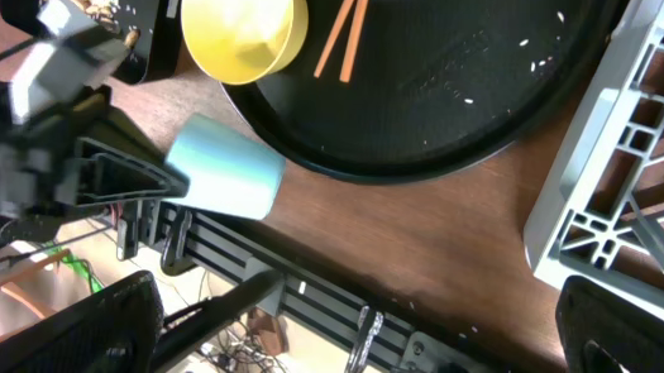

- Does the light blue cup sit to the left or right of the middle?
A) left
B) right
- A) left
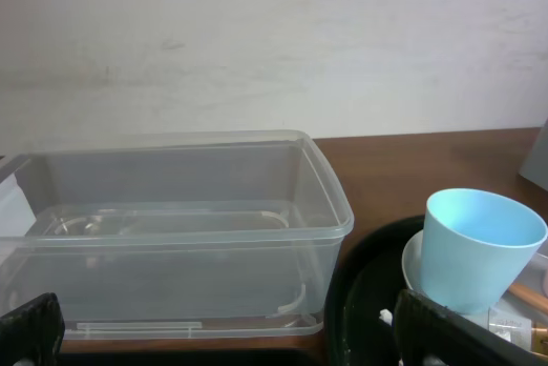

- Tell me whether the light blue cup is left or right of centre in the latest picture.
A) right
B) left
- A) right
